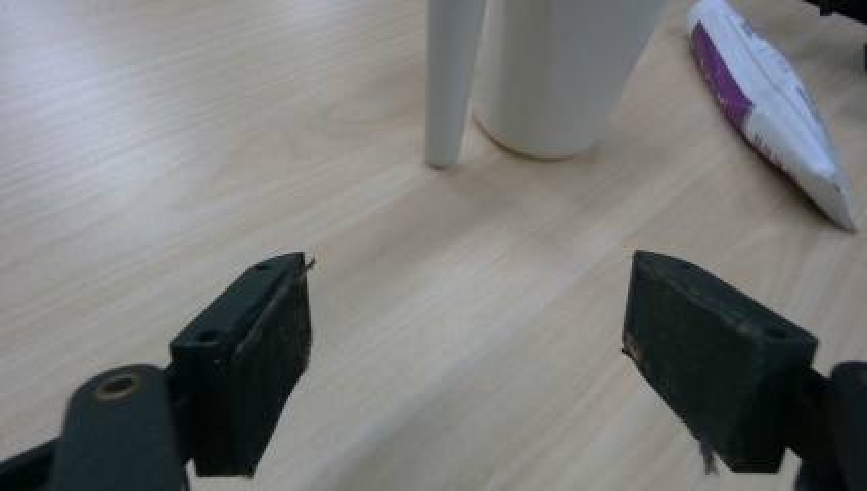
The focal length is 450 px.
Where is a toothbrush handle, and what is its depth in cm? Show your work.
Location: (450, 84)
Endpoints: (425, 82), (470, 84)
Apparent span = sqrt((470 - 425)^2 + (84 - 82)^2) = 45 px
Real span: about 1.9 cm
Depth = focal length * real span / apparent span = 450 * 1.9 / 45 = 19.0 cm
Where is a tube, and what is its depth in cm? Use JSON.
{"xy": [769, 105], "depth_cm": 24.0}
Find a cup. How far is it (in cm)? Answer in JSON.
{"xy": [567, 70], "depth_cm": 18.8}
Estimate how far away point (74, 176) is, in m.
0.20
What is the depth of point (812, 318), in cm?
18.5
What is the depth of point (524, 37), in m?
0.18
